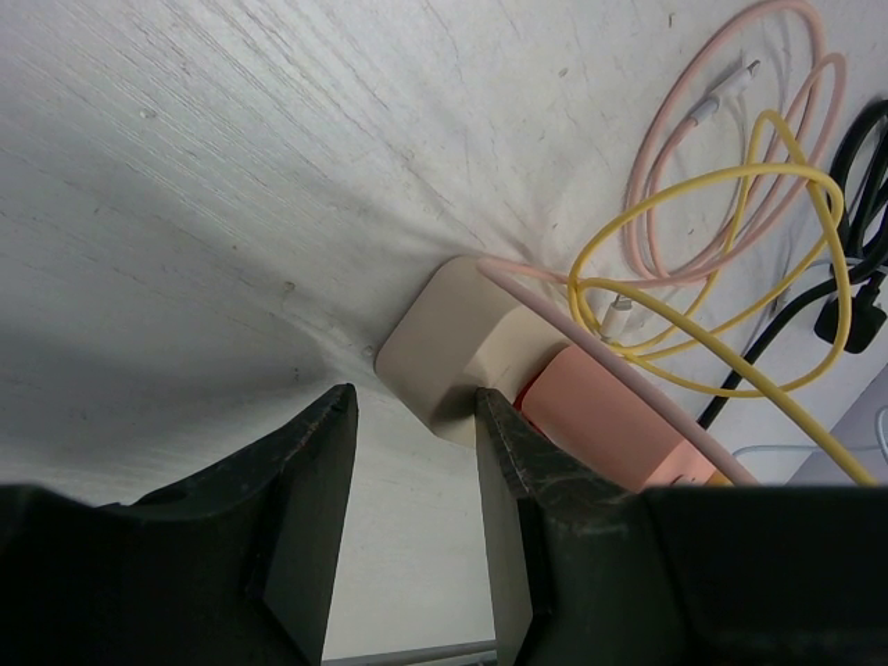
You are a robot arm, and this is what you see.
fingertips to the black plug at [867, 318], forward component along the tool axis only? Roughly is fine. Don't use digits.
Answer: eighteen centimetres
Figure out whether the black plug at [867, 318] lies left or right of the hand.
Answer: right
